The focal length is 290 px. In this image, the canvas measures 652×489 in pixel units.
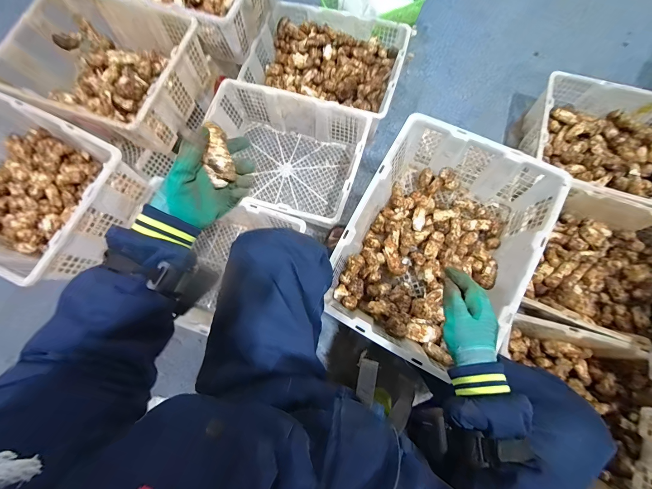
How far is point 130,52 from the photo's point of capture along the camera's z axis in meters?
0.844

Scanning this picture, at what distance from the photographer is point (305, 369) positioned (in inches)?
17.40

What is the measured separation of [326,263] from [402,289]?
0.257 meters

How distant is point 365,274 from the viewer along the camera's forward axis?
0.695 meters

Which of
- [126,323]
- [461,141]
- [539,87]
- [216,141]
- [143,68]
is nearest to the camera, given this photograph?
[126,323]

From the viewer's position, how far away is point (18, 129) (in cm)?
78.1

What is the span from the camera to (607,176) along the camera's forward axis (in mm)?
825

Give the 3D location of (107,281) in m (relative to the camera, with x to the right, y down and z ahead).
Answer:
(-0.230, 0.039, 0.304)

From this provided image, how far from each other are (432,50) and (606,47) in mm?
608

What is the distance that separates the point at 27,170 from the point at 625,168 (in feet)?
5.206

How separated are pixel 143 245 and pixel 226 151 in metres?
0.152

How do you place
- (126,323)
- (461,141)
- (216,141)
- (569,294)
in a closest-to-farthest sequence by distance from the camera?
(126,323) → (216,141) → (461,141) → (569,294)

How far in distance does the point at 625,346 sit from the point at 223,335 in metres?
0.907

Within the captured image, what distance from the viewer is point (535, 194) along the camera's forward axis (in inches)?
25.06

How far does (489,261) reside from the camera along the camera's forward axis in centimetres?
64.4

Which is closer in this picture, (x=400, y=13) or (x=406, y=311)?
(x=406, y=311)

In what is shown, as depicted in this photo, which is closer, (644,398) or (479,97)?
(644,398)

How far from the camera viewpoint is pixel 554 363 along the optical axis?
0.755 m

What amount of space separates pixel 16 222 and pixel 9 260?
0.350 ft

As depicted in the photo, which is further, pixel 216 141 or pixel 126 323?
pixel 216 141

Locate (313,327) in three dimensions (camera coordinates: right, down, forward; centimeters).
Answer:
(-2.2, 14.4, 50.3)

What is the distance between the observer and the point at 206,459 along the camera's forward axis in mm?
182

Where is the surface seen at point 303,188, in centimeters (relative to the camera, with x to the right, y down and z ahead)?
(-7.3, -18.4, 94.3)
